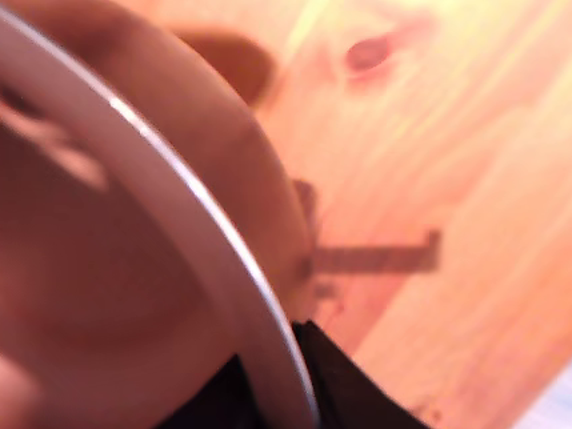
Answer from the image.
Operator: What distance separates pixel (552, 376) from the camera?
Robot: Around 291 mm
Operator: Depth to pixel (530, 360), please.
Robot: Around 288 mm
Operator: From the camera, how far is pixel (359, 47)?
Robot: Around 234 mm
